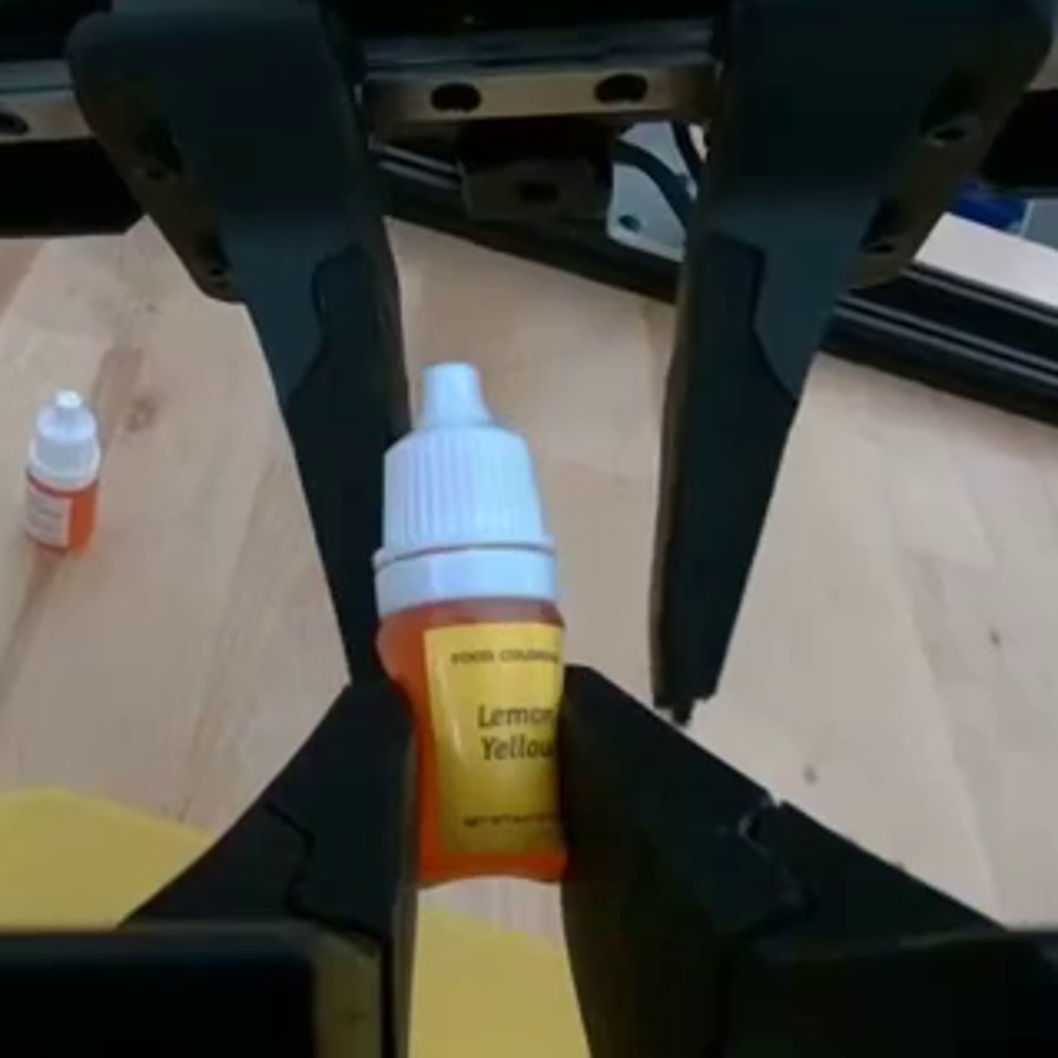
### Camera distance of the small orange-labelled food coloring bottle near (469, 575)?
10.0 cm or so.

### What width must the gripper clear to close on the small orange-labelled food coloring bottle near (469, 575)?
Maybe 1.7 cm.

